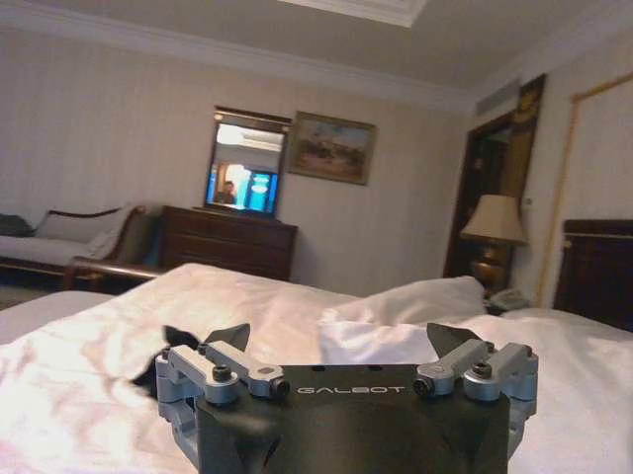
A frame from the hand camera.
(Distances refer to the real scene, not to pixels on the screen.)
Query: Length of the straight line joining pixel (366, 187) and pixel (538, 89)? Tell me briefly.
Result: Around 5.4 ft, point to point.
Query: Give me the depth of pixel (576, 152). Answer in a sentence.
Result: The depth is 7.6 ft.
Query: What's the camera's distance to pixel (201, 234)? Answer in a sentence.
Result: That's 10.8 ft.
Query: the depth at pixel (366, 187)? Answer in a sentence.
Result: The depth is 12.7 ft.
